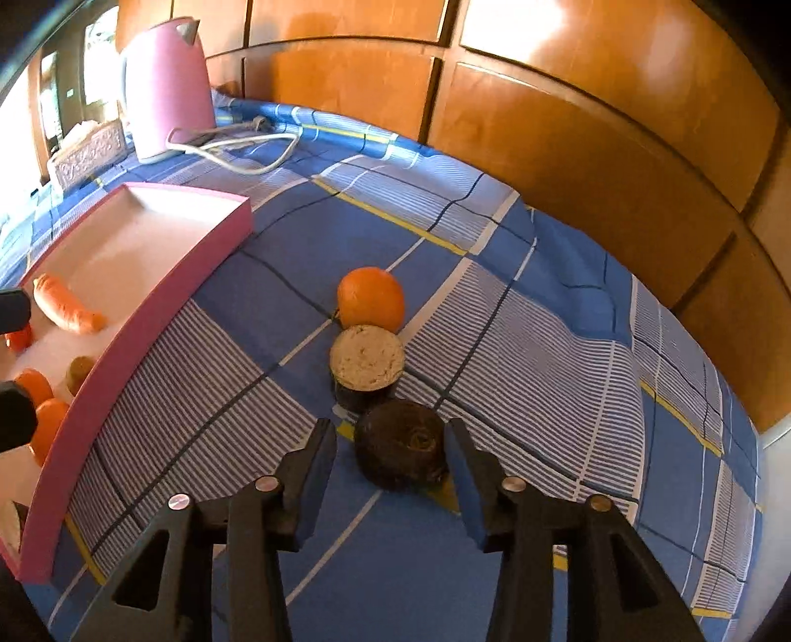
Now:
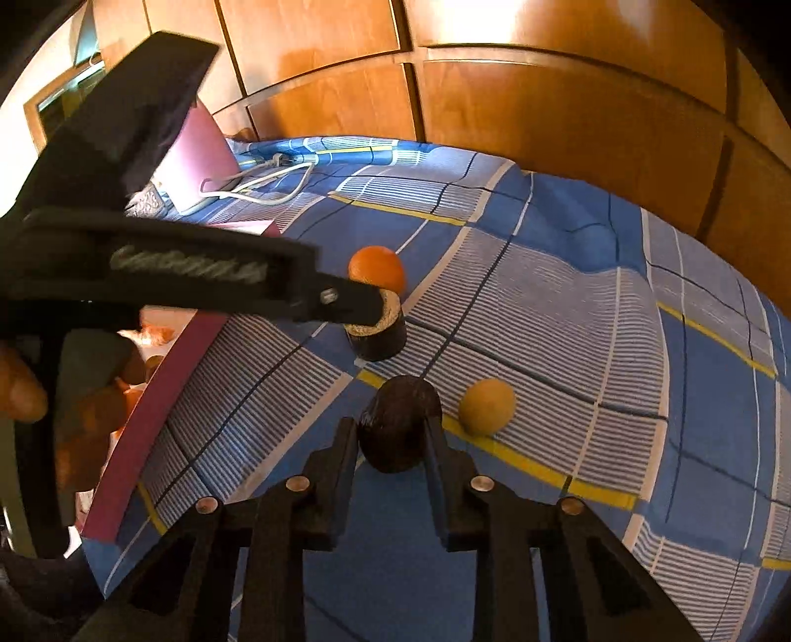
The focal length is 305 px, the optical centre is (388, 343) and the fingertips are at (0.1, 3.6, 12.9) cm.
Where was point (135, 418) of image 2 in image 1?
[63, 436]
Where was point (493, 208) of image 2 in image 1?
[496, 243]
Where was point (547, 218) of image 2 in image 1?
[547, 267]
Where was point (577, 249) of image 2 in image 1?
[574, 309]
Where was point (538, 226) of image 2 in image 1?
[538, 274]
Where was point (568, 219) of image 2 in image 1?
[567, 272]
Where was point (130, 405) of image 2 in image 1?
[52, 422]
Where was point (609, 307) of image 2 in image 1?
[600, 381]
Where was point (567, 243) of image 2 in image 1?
[564, 300]
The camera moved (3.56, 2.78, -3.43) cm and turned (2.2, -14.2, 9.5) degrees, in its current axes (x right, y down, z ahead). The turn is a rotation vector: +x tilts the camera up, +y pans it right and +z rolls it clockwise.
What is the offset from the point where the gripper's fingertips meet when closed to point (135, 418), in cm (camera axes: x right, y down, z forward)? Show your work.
Same point in image 1: (63, 436)
Lens distortion: too large to triangulate
Estimated depth ≈ 13.7 cm
Right of the camera ≈ -15.9 cm
Down from the camera ≈ 4.7 cm
From the fingertips = (right, down, depth) - fingertips = (-15.9, 4.7, 13.7) - (0.1, 3.6, 12.9) = (-16.0, 1.1, 0.8) cm
Would the fingertips close on that exact spot? no
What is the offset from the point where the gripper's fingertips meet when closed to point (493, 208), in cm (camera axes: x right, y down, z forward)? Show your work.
Same point in image 1: (496, 243)
Lens distortion: large, but it has little effect on this depth
Without the rotation = (496, 243) rotated by (-2.2, 14.2, -9.5) degrees = (568, 220)
Disparity in x = 568 - 493 = 75 px
Pixels from centre = 568 - 388 = 180 px
Depth = (focal length · move right - pixels from centre · move ahead) / disparity = (305 · 3.56 - 180 · (-3.43)) / 75 = (1085.8 - (-617.4)) / 75 = 1703.2 / 75 = 22.7 cm
Right of the camera ≈ 8.8 cm
Down from the camera ≈ -11.3 cm
From the fingertips = (right, down, depth) - fingertips = (8.8, -11.3, 22.7) - (0.1, 3.6, 12.9) = (8.7, -14.9, 9.8) cm
Would the fingertips close on that exact spot? no
